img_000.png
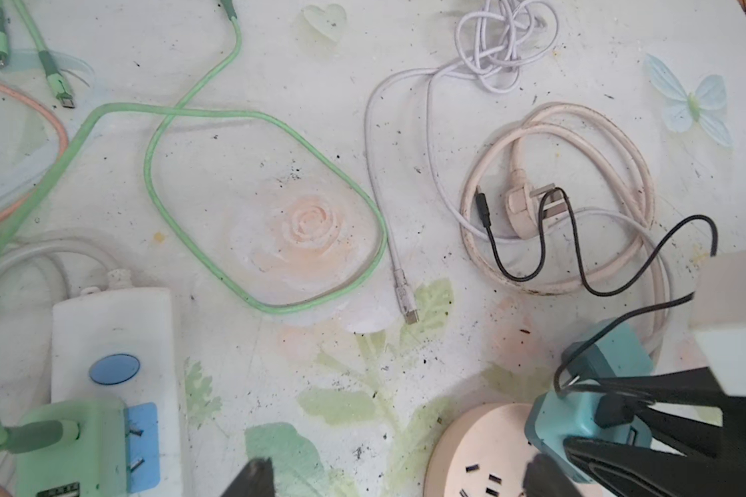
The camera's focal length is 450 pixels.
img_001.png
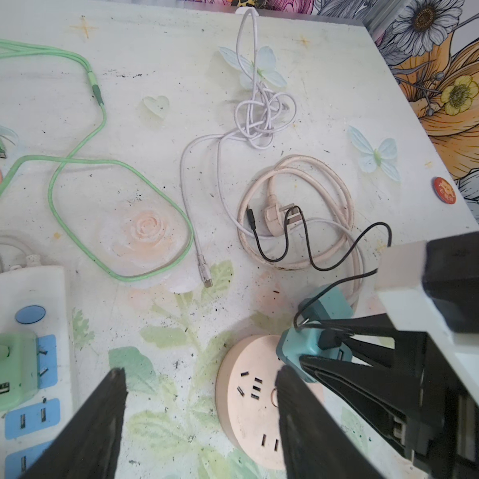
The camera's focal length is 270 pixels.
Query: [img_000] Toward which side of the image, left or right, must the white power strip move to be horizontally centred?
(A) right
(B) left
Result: A
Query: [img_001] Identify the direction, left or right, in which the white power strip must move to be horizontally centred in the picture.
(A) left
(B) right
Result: B
